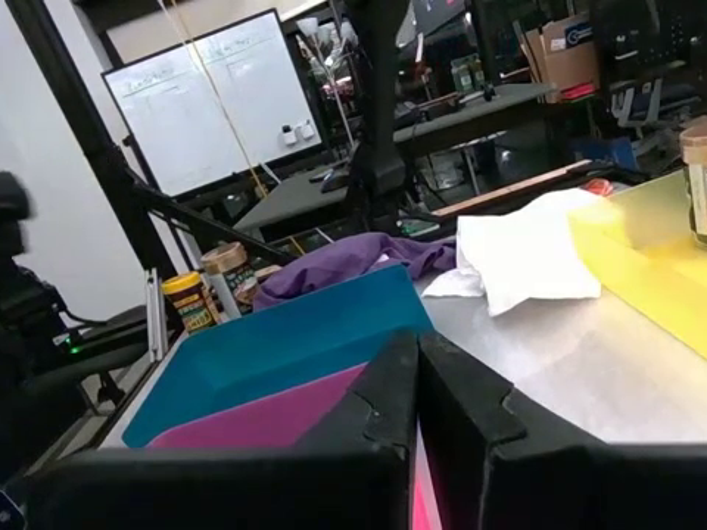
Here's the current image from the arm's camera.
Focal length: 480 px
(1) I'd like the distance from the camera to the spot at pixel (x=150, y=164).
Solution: ~3.29 m
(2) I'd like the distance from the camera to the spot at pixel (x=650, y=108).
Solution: ~2.66 m
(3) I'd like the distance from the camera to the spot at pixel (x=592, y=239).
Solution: ~0.44 m
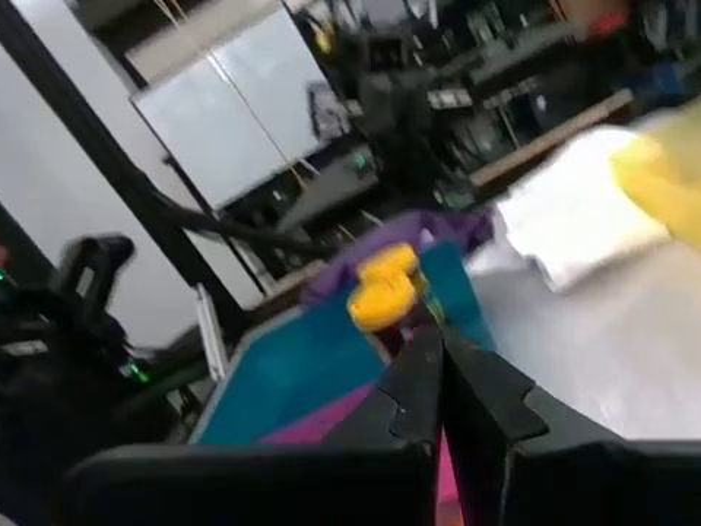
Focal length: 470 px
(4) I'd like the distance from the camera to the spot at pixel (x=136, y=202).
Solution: ~0.75 m
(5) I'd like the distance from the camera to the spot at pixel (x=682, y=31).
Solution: ~2.34 m
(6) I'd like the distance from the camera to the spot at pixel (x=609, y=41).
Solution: ~2.45 m
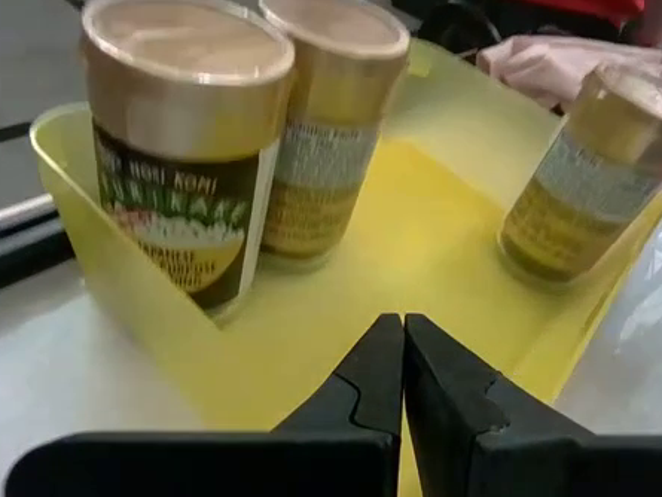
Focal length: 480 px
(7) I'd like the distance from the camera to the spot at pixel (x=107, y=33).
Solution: ~0.13 m
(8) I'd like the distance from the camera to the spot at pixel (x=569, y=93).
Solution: ~0.40 m
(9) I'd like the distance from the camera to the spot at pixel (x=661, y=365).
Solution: ~0.25 m
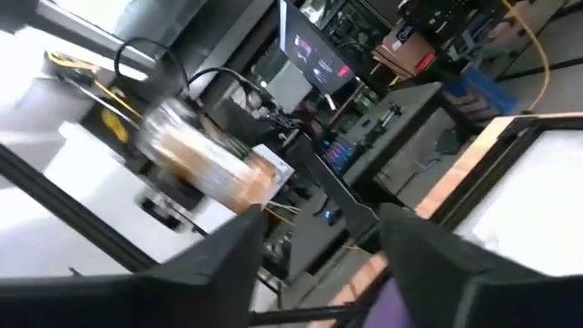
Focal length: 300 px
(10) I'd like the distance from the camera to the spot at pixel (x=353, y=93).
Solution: ~1.54 m
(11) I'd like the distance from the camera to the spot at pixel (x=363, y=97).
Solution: ~1.52 m
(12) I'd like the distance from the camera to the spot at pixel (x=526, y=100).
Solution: ~2.55 m
